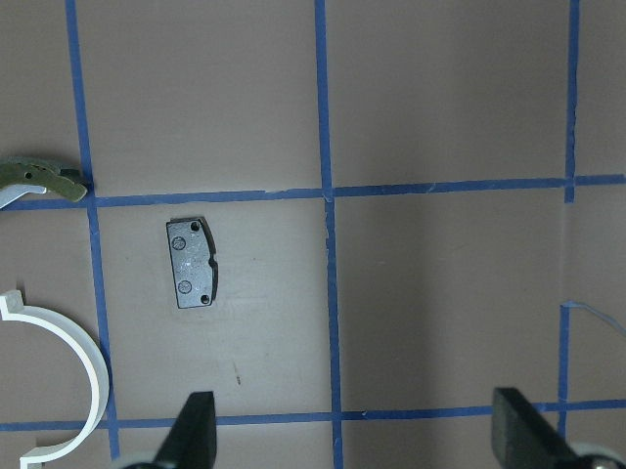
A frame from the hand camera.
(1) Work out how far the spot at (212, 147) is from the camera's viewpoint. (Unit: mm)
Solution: 450 millimetres
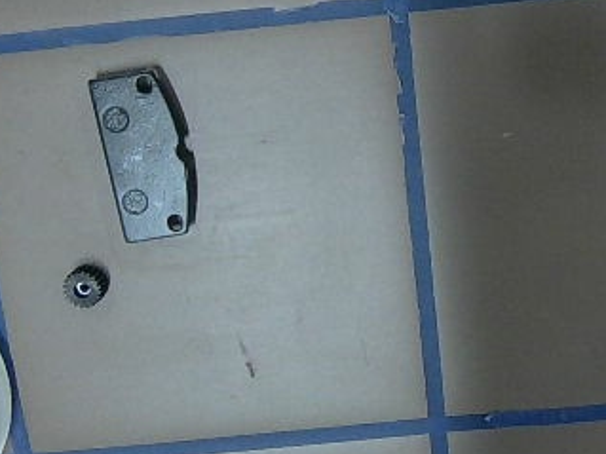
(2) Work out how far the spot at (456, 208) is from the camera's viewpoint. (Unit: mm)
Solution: 472 millimetres
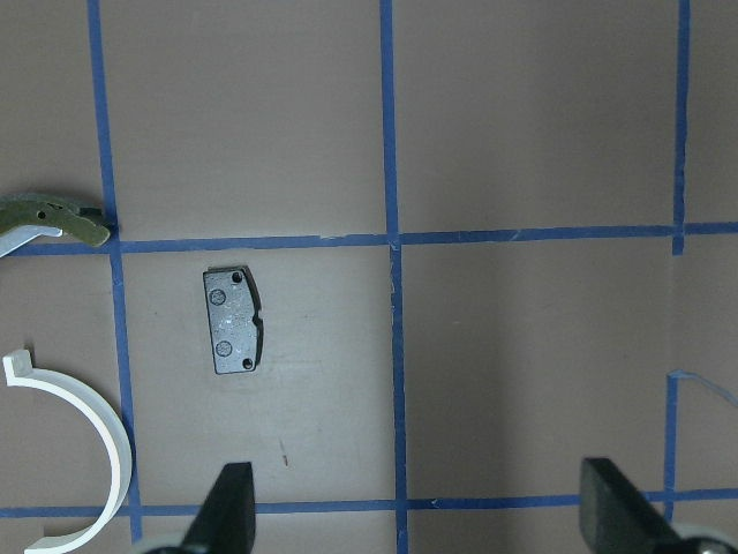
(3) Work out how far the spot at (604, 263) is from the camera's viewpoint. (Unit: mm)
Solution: 458 millimetres
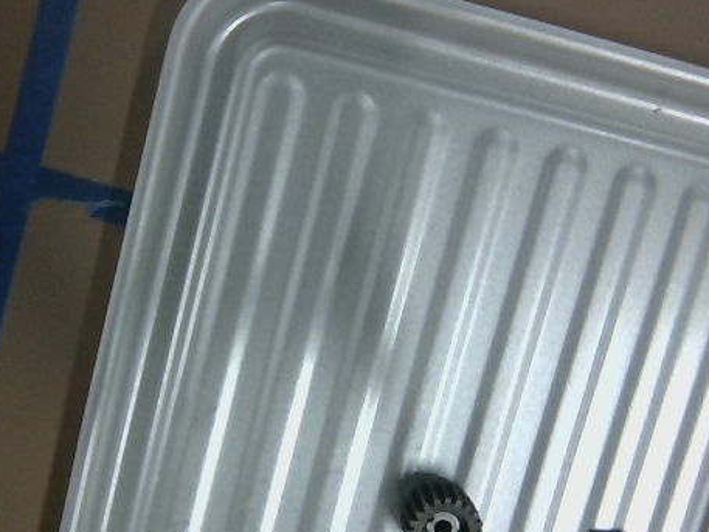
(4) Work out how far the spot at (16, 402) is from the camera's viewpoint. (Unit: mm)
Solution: 195 millimetres
